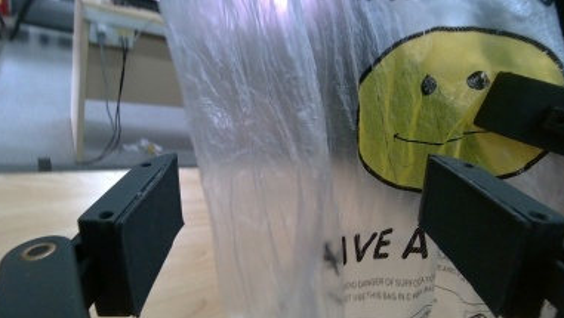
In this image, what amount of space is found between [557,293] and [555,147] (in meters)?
0.103

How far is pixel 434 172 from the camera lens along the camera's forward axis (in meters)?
0.091

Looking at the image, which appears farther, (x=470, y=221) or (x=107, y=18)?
(x=107, y=18)

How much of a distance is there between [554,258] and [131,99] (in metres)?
1.652

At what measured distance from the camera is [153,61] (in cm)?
146.2

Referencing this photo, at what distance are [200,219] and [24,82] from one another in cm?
245.5

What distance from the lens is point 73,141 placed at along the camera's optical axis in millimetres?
1678

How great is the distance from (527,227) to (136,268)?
0.260 ft

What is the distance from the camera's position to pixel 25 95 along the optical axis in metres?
1.965

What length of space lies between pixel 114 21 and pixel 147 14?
16.2 cm

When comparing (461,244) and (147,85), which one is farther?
(147,85)

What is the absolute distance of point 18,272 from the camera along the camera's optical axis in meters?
0.053

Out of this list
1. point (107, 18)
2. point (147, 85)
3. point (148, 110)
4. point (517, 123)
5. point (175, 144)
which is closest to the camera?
point (517, 123)

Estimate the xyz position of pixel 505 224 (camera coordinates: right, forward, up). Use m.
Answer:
(0.046, 0.068, -0.013)

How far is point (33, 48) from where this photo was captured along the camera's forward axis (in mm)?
2778

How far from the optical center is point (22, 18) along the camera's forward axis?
2859 mm

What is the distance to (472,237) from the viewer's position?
77mm

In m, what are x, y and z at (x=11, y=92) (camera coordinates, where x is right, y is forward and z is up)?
(-1.703, 1.946, 0.419)

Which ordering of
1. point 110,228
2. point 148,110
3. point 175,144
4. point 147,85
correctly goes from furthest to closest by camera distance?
point 148,110, point 175,144, point 147,85, point 110,228

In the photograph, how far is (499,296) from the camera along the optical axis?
6.9 centimetres

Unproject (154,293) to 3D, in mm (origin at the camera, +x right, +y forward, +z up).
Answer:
(-122, 304, -129)

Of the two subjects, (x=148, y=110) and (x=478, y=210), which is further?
(x=148, y=110)

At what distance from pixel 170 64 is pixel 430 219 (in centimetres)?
160.4
